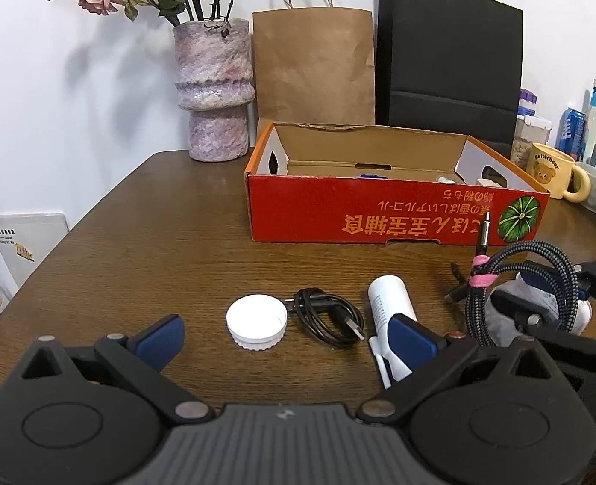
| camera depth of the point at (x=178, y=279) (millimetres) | 267 |
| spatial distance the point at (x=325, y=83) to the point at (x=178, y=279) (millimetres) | 400 |
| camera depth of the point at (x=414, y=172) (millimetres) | 492 |
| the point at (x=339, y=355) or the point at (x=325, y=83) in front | point at (x=339, y=355) |
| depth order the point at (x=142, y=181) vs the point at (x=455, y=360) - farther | point at (x=142, y=181) |
